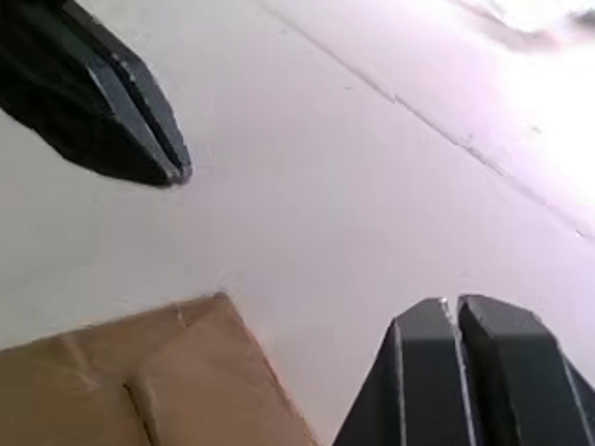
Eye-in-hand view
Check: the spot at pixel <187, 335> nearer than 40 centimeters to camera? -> Yes
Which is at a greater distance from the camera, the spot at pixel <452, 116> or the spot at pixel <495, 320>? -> spot at pixel <452, 116>
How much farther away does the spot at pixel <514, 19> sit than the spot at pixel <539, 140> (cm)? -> 12.8
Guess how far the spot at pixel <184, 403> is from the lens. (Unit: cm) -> 17.1
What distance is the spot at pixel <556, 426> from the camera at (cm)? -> 6.2
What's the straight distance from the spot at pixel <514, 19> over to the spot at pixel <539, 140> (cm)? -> 16.3
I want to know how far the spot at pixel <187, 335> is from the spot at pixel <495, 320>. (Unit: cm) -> 12.3
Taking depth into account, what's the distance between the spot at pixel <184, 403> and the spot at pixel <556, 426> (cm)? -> 12.2
